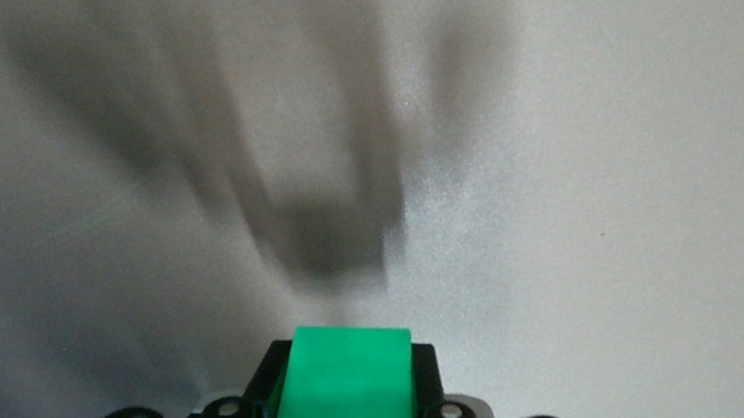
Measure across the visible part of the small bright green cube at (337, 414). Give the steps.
True span ≈ 3.4 cm
Edges: (278, 413), (413, 416)
Span in pixels = √((413 - 278)² + (416 - 413)²) = 135 px
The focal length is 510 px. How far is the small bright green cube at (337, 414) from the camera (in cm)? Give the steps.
Distance = focal length · true span / span in pixels = 510 · 3.4 / 135 = 12.8 cm
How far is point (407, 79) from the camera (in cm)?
15.1
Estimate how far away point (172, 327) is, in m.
0.207
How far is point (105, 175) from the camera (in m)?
0.168
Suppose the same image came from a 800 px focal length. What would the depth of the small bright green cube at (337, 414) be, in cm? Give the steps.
Distance = focal length · true span / span in pixels = 800 · 3.4 / 135 = 20.1 cm
